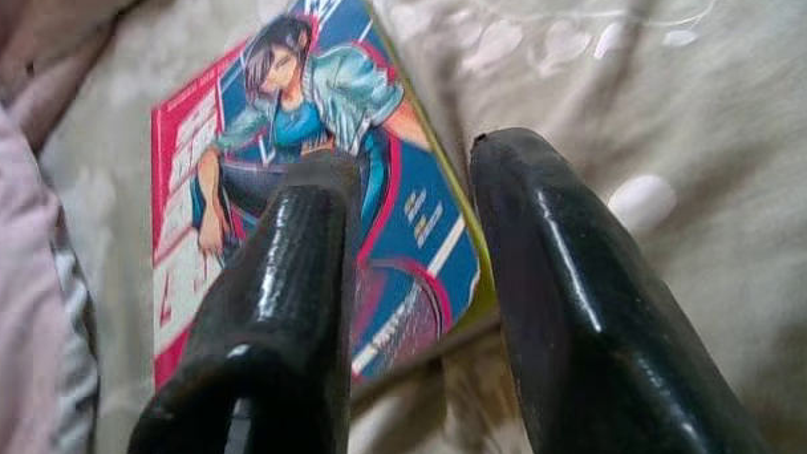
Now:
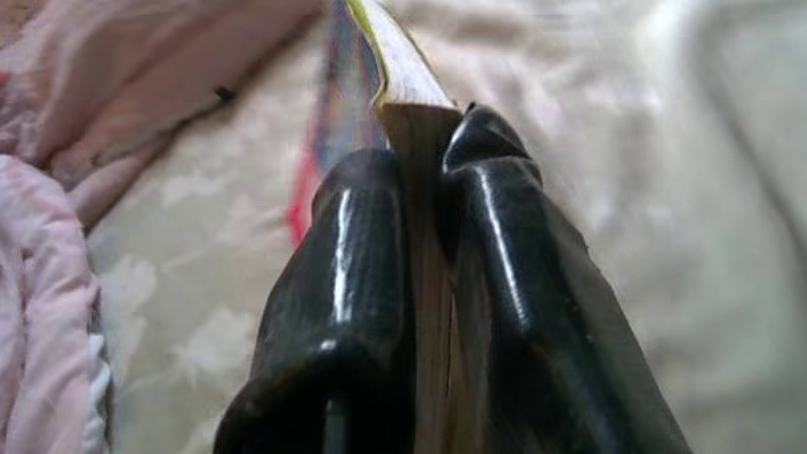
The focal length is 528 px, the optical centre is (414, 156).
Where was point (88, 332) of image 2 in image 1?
[53, 252]
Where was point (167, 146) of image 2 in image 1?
[108, 42]
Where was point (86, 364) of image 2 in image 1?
[57, 285]
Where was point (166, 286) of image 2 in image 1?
[128, 194]
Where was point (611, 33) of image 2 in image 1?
out of view
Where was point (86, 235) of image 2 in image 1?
[38, 151]
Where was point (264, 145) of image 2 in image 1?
[212, 24]
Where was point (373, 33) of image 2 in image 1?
moved
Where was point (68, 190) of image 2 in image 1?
[6, 105]
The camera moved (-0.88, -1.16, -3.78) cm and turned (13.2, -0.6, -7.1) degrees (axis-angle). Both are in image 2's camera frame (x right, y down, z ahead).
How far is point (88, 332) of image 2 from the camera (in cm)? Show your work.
Match in image 1: (53, 252)
Lens distortion: small
With the camera's turn undone = (53, 252) rotated by (-13.2, 0.6, 7.1) degrees = (22, 335)
Shift in x = 22 - 88 = -66 px
Pixels from centre = 22 - 414 = -392 px
Depth = (focal length * move right - pixels from centre * move ahead) / shift = (528 * (-0.88) - (-392) * (-3.78)) / (-66) = (-464.64 - 1481.76) / (-66) = -1946.4 / (-66) = 29.5 cm
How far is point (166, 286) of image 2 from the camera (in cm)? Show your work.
Match in image 1: (128, 194)
Lens distortion: small
With the camera's turn undone = (128, 194) rotated by (-13.2, 0.6, 7.1) degrees = (115, 282)
Shift in x = 115 - 166 = -51 px
Pixels from centre = 115 - 414 = -299 px
Depth = (focal length * move right - pixels from centre * move ahead) / shift = (528 * (-0.88) - (-299) * (-3.78)) / (-51) = (-464.64 - 1130.22) / (-51) = -1594.86 / (-51) = 31.3 cm
